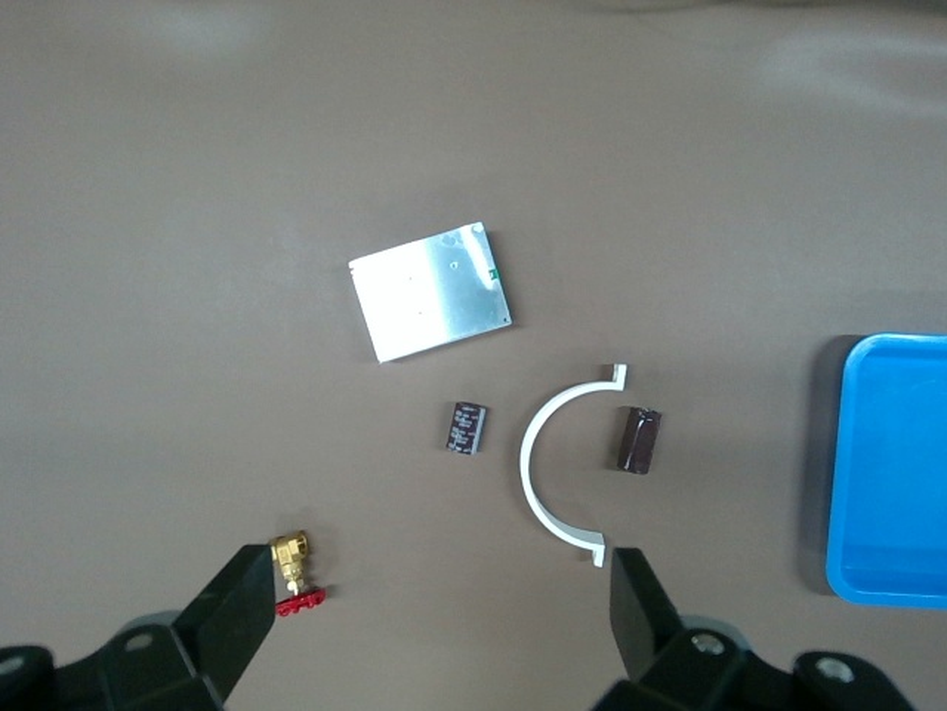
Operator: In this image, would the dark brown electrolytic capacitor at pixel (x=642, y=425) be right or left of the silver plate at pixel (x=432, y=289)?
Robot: Right
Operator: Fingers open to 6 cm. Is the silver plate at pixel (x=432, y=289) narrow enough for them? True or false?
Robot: False
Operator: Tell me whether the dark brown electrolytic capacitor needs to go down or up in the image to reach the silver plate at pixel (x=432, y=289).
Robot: Up
